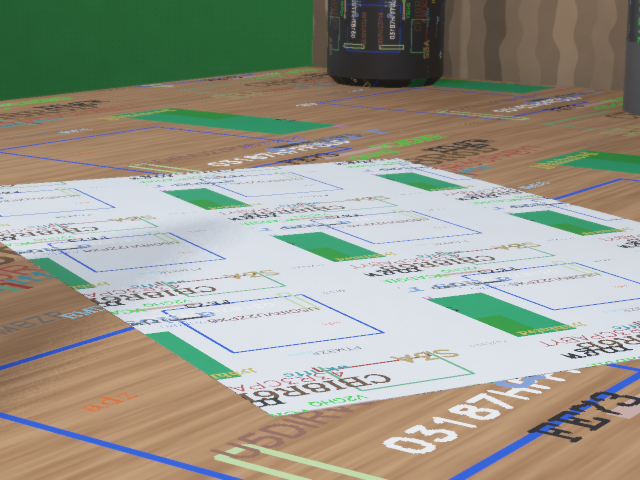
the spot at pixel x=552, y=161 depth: 65.9 centimeters
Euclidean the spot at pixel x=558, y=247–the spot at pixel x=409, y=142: 24.3 centimeters
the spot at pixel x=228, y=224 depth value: 50.8 centimeters
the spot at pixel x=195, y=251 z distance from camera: 46.5 centimeters
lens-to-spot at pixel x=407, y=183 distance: 59.5 centimeters
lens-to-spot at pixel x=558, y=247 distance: 47.8 centimeters
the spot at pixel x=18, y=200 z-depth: 54.7 centimeters
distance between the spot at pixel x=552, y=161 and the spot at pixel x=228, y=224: 20.4 centimeters
